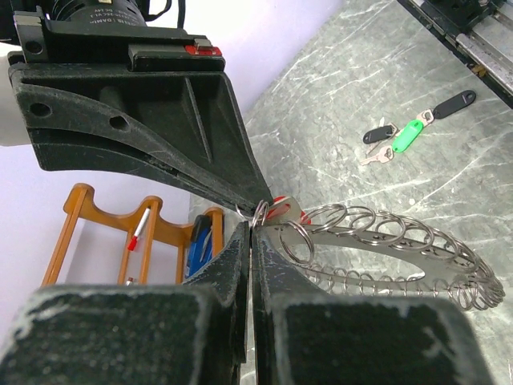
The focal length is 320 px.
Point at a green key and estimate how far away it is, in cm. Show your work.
Pixel: (414, 127)
Endpoints: (394, 151), (420, 121)
Apparent span = √((420 − 394)² + (151 − 121)²) = 40 px
Actual span ≈ 5.0 cm
Distance from the camera = focal length × actual span ÷ apparent span = 320 × 5.0 ÷ 40 = 40.0 cm
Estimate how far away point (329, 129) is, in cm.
55.7
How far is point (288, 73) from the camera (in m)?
0.755
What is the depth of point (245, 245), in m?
0.117
